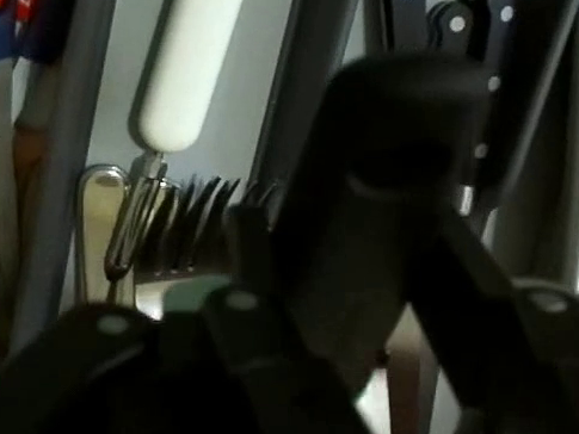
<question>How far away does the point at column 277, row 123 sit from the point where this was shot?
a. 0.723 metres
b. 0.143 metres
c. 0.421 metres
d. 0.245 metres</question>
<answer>c.</answer>
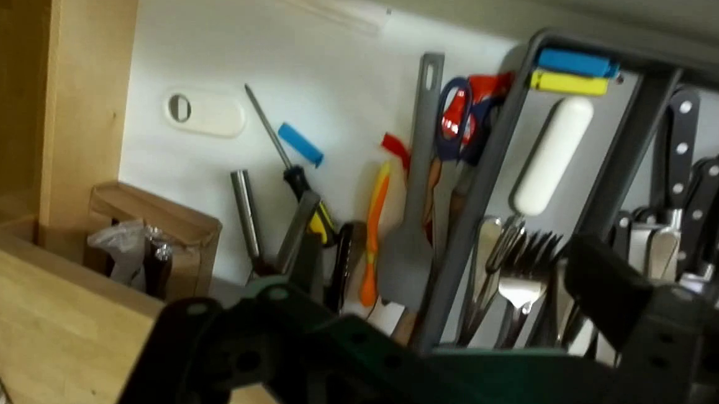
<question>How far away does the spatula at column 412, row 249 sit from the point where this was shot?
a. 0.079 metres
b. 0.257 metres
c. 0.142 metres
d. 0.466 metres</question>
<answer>d.</answer>
